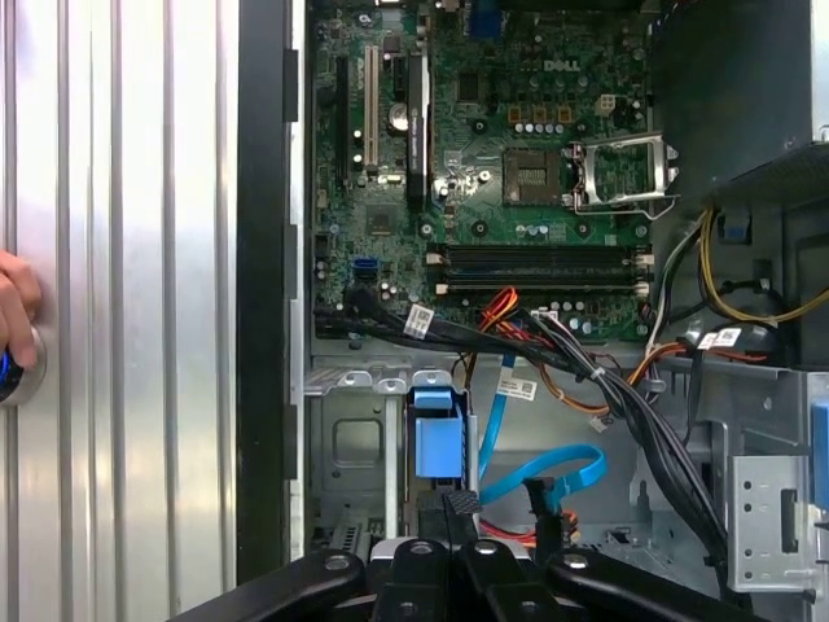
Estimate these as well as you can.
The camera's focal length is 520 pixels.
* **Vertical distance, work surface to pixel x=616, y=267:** 22 mm
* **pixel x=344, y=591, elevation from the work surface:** 285 mm
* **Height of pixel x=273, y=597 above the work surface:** 291 mm
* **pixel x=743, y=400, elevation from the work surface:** 114 mm
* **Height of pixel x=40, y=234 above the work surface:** 0 mm
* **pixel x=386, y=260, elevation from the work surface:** 15 mm
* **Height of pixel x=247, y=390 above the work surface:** 174 mm
